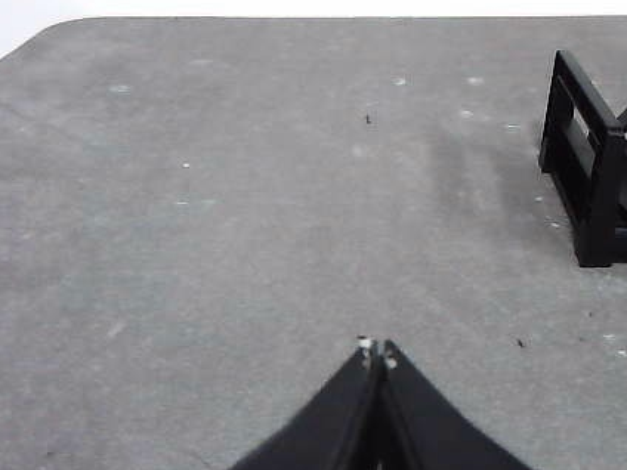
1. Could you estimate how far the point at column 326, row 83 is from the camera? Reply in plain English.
It's roughly 57.5 cm from the lens.
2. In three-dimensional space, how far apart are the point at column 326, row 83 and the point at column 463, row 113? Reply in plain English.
About 12.7 cm.
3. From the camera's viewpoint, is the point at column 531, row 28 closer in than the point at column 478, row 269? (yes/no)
No.
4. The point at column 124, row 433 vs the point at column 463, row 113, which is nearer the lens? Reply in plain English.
Closer: the point at column 124, row 433
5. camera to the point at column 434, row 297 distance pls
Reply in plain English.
It's roughly 32.7 cm from the lens.
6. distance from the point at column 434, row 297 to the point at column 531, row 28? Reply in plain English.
Best guess: 47.0 cm.
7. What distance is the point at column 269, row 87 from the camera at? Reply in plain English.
That's 56.9 cm.
